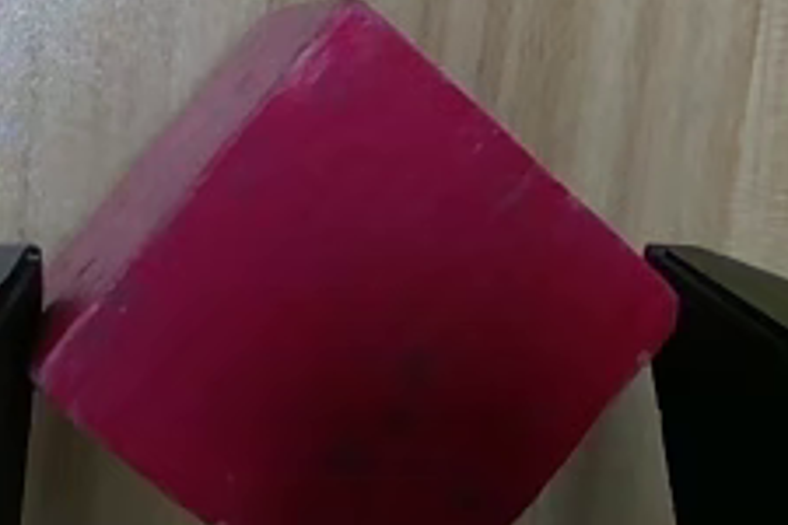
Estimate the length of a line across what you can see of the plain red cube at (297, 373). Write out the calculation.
Actual size ≈ 4.0 cm
Opposite edges: (186, 507), (502, 128)
Size in pixels = √((502 − 186)² + (507 − 128)²) = 493 px
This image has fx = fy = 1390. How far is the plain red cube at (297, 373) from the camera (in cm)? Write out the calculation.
Depth = focal length × actual size / size in pixels = 1390 × 4.0 / 493 = 11.3 cm
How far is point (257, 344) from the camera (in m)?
0.109
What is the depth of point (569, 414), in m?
0.112
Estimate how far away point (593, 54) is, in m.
0.152
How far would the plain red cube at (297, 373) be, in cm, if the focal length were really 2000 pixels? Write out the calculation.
Depth = focal length × actual size / size in pixels = 2000 × 4.0 / 493 = 16.2 cm
